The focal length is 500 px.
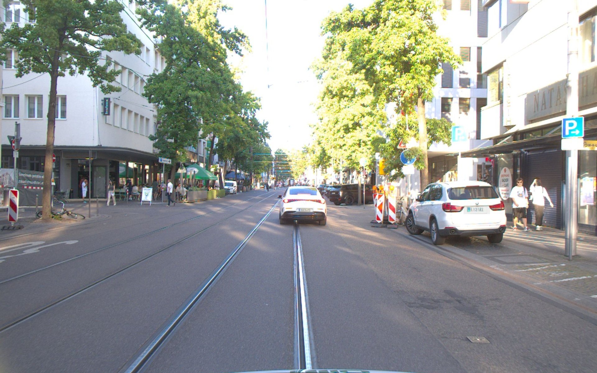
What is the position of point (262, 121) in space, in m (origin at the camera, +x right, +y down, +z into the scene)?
(-5.82, -8.39, 71.32)

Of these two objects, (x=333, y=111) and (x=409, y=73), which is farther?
(x=333, y=111)

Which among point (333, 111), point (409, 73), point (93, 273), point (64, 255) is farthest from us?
point (333, 111)

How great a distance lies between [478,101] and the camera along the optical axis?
35.2 m

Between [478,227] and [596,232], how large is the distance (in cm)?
498

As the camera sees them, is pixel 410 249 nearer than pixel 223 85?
Yes

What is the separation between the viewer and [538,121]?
61.2 feet

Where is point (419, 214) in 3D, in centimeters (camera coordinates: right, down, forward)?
(377, 97, 1628)

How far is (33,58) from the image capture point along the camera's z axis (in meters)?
19.6

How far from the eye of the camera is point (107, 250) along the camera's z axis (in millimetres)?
11628

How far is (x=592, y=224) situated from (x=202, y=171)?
3967 centimetres

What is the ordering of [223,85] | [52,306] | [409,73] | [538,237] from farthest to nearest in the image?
[223,85], [409,73], [538,237], [52,306]

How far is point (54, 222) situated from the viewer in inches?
773

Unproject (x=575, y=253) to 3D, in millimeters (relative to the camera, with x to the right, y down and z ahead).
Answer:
(6130, 1497, 11307)

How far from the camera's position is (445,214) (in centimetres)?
1379

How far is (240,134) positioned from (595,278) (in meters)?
59.5

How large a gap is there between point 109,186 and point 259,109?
36.6m

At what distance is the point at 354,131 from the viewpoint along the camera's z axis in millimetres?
40730

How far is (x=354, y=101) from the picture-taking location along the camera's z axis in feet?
133

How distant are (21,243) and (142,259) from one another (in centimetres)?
489

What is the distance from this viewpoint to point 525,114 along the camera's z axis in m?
19.7

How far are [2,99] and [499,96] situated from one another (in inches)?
911

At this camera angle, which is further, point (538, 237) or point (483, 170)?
point (483, 170)
